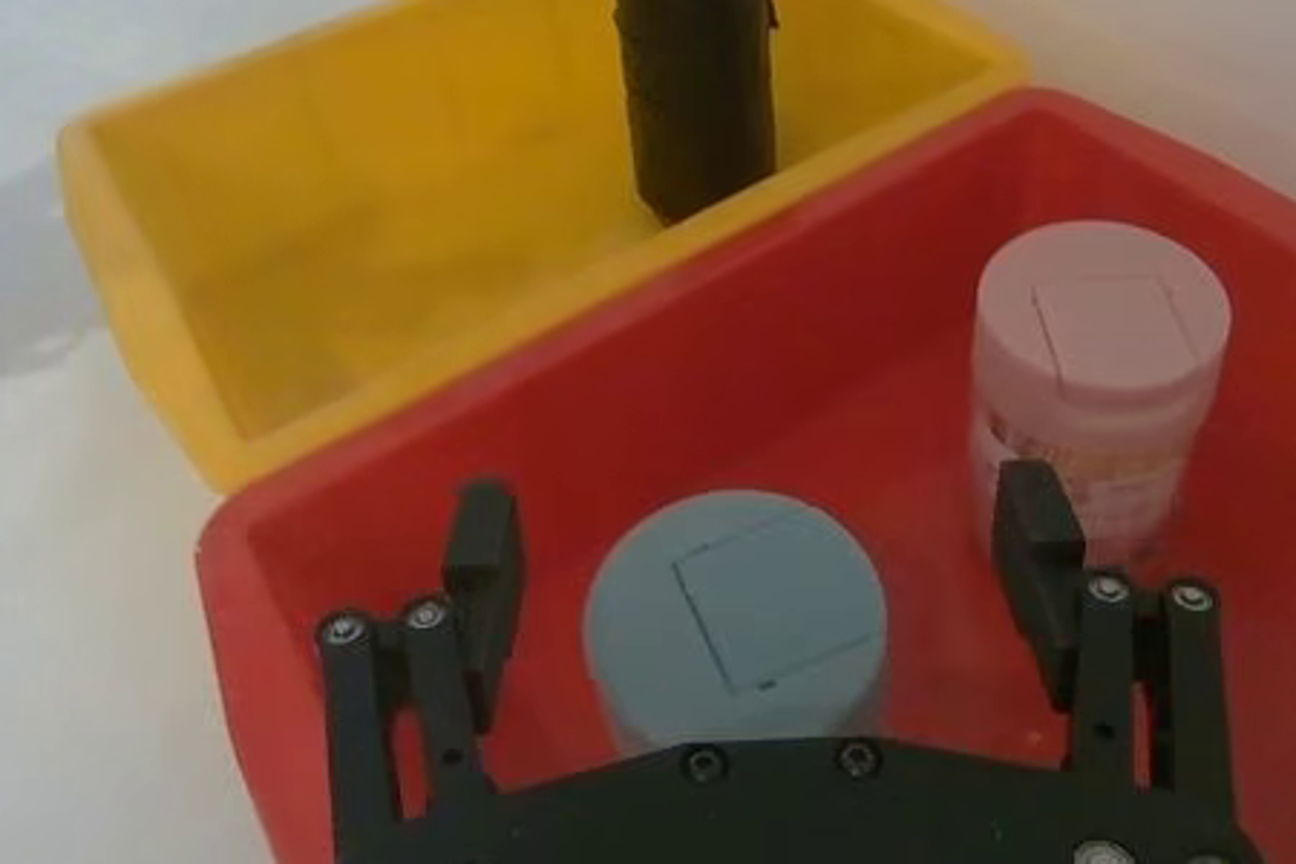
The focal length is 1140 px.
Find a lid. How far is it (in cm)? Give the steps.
Position in the image: (735, 612)
Edge pixels: (587, 629), (882, 603)
Size in the image = √((882 - 587)² + (629 - 603)²) = 296 px
Physical size ≈ 4.8 cm
Depth = focal length · physical size / size in the image = 1140 · 4.8 / 296 = 18.5 cm
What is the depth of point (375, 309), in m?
0.37
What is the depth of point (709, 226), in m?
0.28
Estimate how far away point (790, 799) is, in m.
0.11
